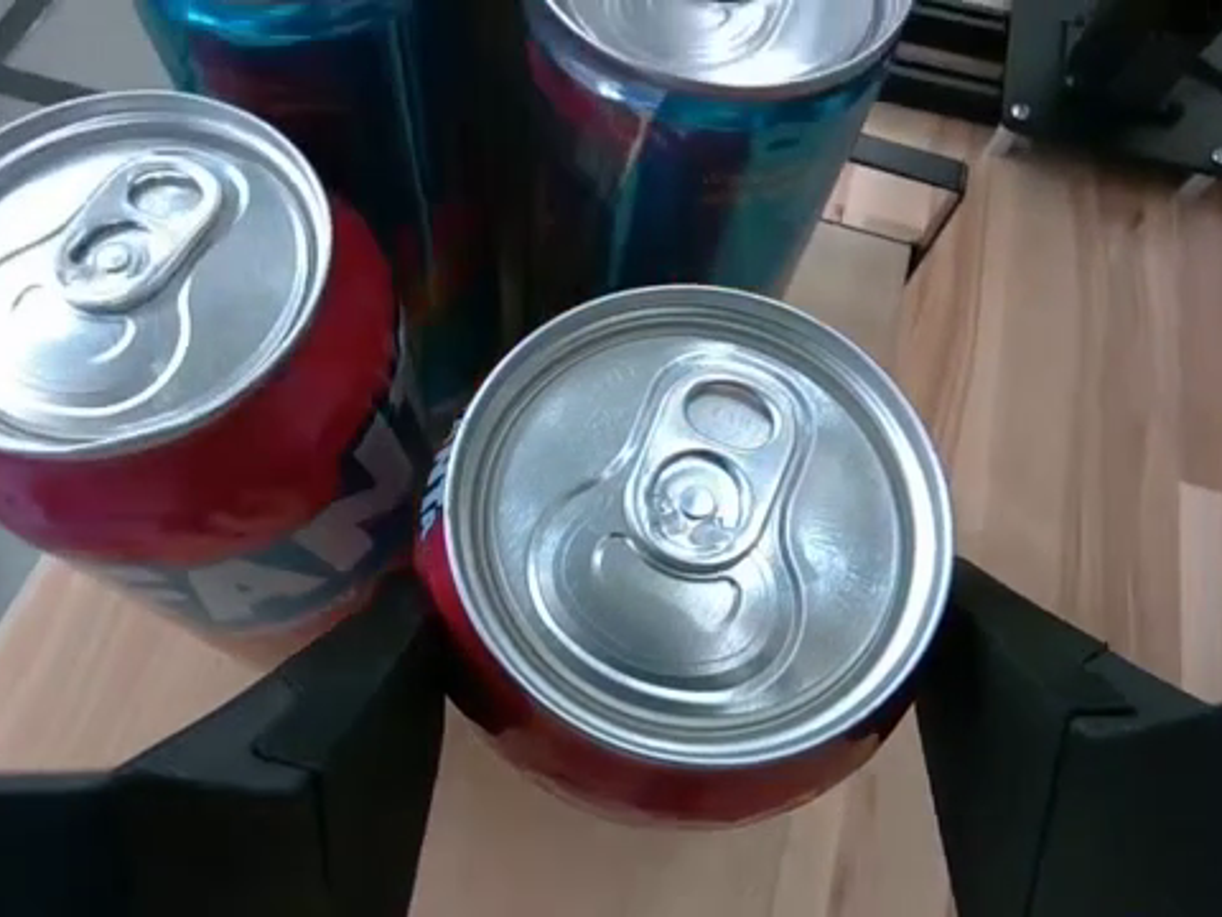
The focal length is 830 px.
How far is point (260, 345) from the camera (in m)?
0.094
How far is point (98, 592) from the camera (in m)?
0.203
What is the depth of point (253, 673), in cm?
19.6
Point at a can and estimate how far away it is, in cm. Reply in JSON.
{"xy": [138, 327], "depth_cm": 9.4}
